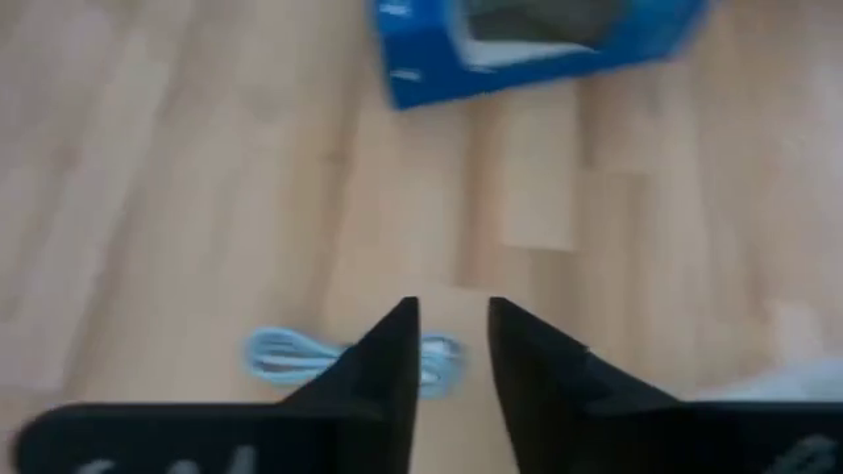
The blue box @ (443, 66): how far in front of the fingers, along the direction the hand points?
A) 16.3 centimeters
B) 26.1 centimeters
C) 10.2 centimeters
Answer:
A
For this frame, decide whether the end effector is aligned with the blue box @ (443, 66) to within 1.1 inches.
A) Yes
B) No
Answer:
B
